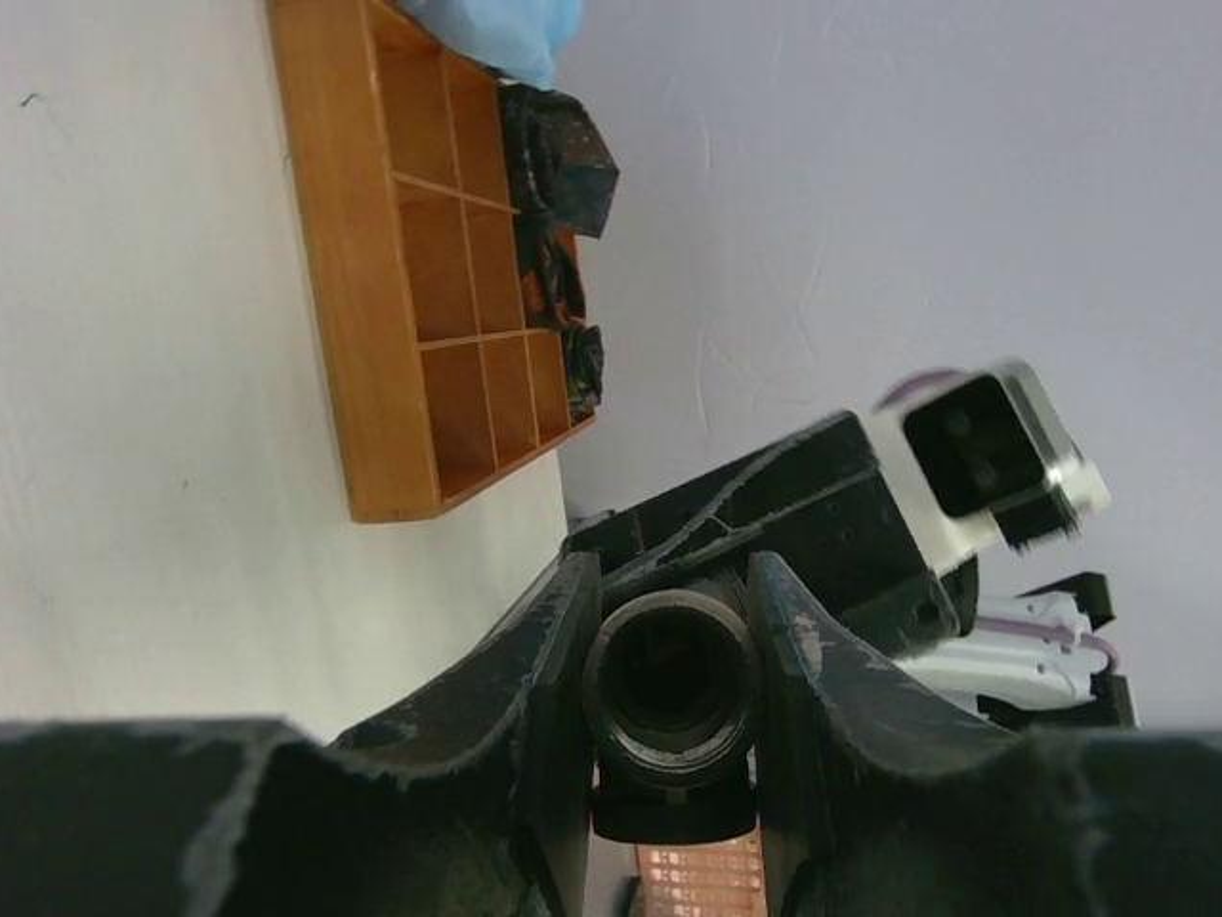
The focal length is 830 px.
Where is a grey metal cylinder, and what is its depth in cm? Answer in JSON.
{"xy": [671, 663], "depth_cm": 12.5}
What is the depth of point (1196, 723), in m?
0.867
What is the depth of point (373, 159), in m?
0.393
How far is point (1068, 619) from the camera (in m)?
0.479
